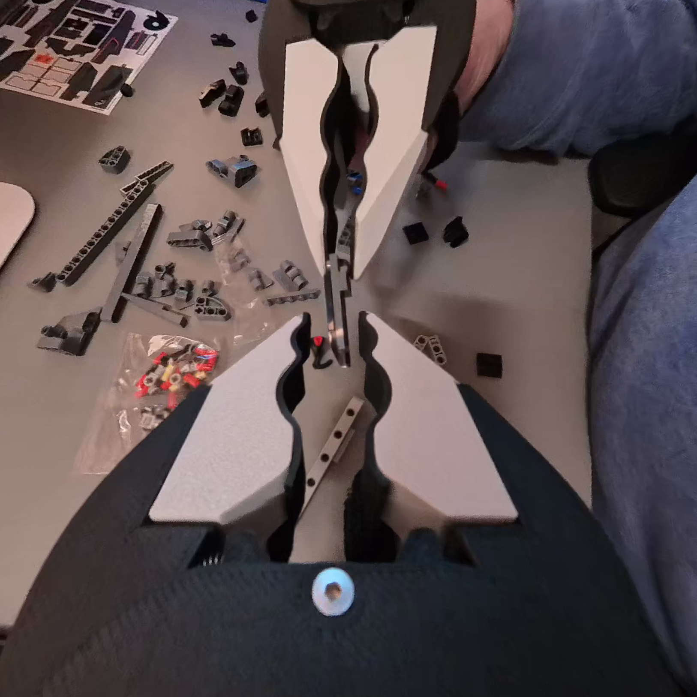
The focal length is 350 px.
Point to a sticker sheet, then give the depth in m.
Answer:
(62,43), 0.332 m

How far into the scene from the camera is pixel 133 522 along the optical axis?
2.36 inches

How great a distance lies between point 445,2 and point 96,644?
0.210 metres

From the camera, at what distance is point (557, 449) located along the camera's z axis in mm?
231

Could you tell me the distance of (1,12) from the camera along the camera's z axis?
34.2 cm

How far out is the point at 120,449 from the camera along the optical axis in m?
0.202

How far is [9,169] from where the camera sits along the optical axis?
27.6 centimetres

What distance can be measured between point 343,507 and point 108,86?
16.48 inches

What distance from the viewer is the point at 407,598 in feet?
0.158

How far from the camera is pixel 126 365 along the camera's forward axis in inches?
8.83

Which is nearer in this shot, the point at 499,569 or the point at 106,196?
the point at 499,569

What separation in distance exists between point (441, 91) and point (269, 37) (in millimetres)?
83

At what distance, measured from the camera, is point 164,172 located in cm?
28.6

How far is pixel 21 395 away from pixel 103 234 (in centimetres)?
12.4

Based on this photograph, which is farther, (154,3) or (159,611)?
(154,3)

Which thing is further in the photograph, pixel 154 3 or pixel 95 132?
pixel 154 3

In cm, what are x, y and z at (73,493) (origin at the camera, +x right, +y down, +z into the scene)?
(-16.3, 8.7, 19.8)

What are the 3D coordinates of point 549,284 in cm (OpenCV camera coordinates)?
(15.5, -4.9, 27.4)
